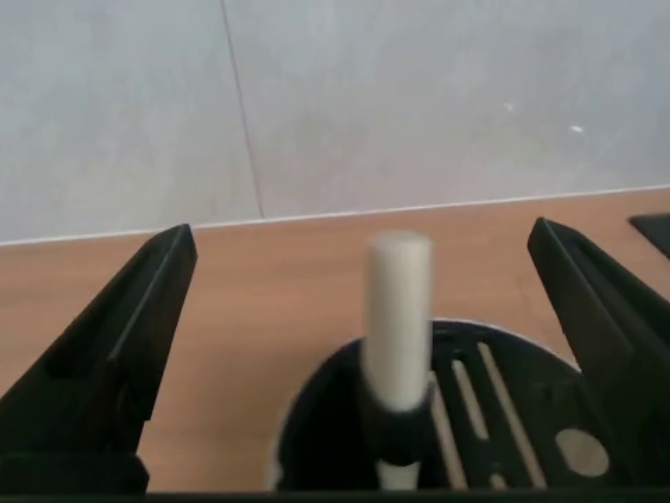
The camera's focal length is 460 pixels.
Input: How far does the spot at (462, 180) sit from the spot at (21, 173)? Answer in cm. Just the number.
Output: 62.2
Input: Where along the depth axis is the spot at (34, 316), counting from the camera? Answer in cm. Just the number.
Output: 51.7
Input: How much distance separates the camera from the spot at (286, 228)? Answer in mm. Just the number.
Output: 650
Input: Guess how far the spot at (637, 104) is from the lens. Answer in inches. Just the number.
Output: 24.0
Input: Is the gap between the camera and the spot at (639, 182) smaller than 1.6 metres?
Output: yes
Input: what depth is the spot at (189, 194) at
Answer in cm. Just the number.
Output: 65.7
